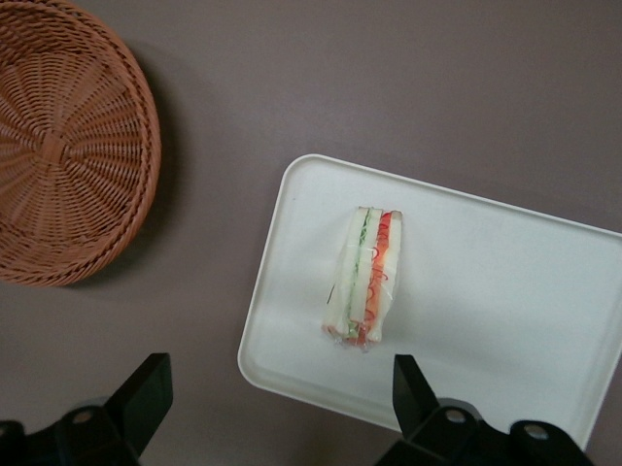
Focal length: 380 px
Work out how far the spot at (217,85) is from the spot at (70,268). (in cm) around 24.7 cm
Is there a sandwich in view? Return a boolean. true
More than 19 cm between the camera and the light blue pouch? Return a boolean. not in view
